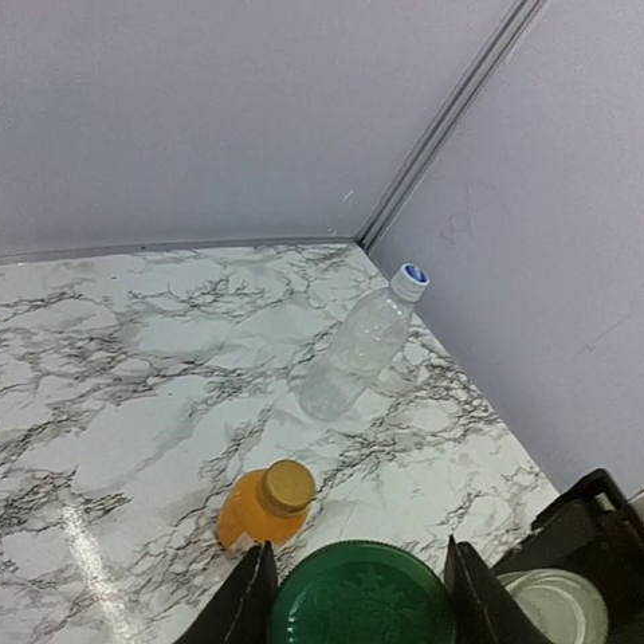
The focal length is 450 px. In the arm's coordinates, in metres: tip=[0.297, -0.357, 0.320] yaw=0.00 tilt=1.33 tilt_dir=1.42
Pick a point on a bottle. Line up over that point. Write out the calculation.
Bottle: pixel (370, 334)
Where the gripper would land: (361, 566)
Offset right in the image ≈ 0.105 m
Offset up in the image ≈ 0.295 m
Image right, in the arm's axes = (cos(yaw), sin(yaw)) = (cos(0.00), sin(0.00)) = (1.000, 0.000)
Image up, in the arm's axes = (-sin(yaw), cos(yaw)) = (0.000, 1.000)
Move = offset right * image right + offset up * image up = 0.105 * (1.000, 0.000) + 0.295 * (0.000, 1.000) = (0.105, 0.295) m
New position = tip + move = (0.297, -0.357) + (0.105, 0.295) = (0.402, -0.062) m
Length of the move = sqrt(0.105^2 + 0.295^2) = 0.313 m
Lined up before the move (within 0.02 m)? 0.313 >= 0.02, so no
